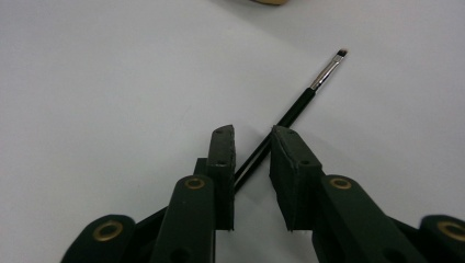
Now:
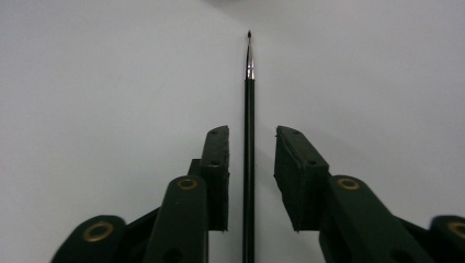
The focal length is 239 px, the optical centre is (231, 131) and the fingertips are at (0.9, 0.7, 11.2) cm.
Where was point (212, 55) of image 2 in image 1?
[234, 70]
